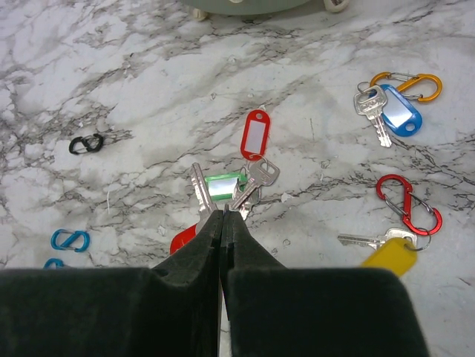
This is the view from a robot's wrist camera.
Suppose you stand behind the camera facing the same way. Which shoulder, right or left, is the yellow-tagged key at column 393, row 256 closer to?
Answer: Right
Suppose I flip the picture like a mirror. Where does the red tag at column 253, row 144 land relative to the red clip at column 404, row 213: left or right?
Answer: Right
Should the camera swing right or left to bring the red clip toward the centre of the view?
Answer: Right
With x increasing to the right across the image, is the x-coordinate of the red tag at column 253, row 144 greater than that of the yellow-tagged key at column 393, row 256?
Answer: No
